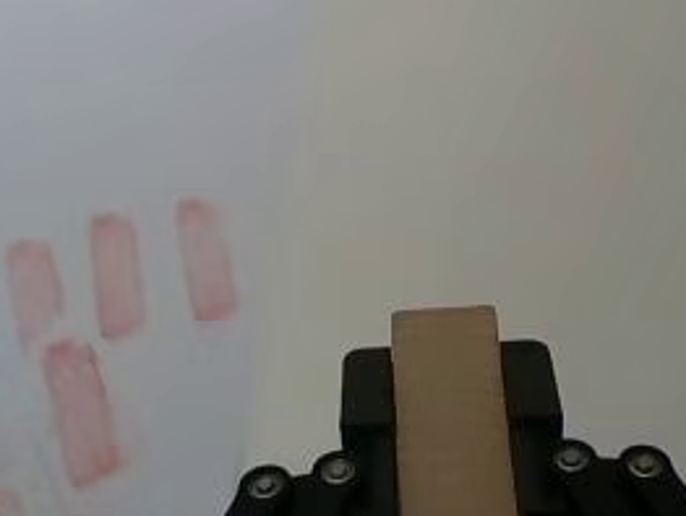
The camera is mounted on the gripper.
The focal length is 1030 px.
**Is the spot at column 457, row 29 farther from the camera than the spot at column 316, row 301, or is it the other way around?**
The spot at column 457, row 29

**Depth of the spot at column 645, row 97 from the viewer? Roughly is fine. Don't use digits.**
Thirty-two centimetres

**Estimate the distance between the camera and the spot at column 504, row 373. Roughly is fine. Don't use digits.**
Seventeen centimetres

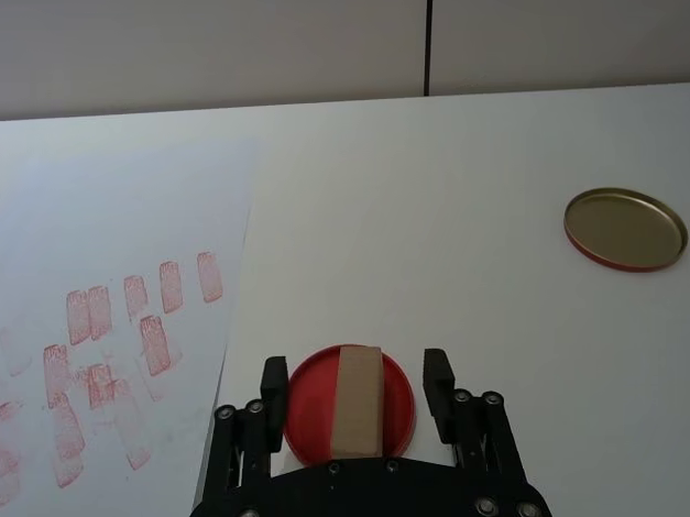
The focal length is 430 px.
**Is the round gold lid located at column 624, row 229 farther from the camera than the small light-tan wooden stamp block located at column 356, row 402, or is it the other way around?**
The round gold lid

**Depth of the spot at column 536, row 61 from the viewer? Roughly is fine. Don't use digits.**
Thirty-six centimetres

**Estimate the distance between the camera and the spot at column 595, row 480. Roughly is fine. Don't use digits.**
Nineteen centimetres

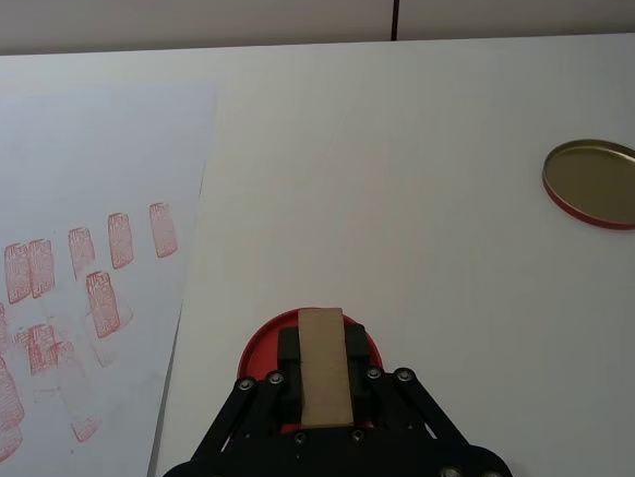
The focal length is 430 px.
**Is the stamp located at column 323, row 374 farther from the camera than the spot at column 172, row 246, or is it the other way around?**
The spot at column 172, row 246

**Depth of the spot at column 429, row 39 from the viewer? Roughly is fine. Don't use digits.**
Thirty-six centimetres

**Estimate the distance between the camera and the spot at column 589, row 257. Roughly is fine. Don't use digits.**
Twenty-four centimetres

